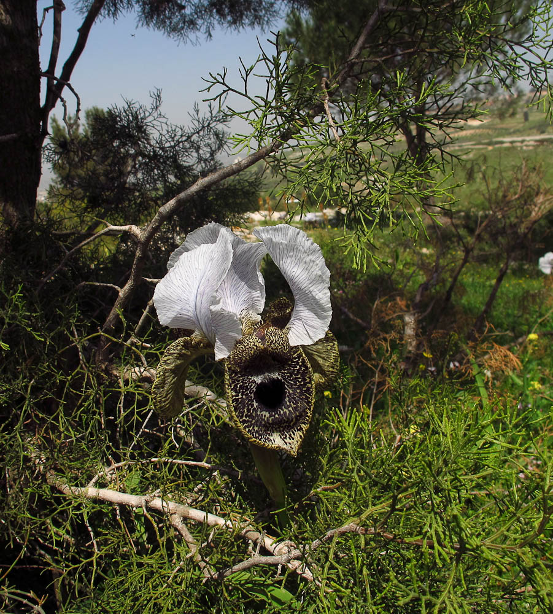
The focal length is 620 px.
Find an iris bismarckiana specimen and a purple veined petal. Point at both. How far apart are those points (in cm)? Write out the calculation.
Iris bismarckiana specimen: pixel (248, 334), depth ≈ 36.5 cm
Purple veined petal: pixel (301, 280), depth ≈ 36.0 cm
Offset across the image ≈ 4.4 cm
Depth offset = 36.5 − 36.0 = 0.5 cm
Straight-line distance = √(offset across the image² + depth offset²) = √(4.4² + 0.5²) = 4.4 cm
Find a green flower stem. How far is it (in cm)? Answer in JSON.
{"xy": [272, 479], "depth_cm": 37.4}
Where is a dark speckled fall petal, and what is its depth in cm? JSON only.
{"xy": [270, 389], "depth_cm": 35.5}
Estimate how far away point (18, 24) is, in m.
0.545
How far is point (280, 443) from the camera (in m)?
0.344
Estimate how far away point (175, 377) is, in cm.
36.9
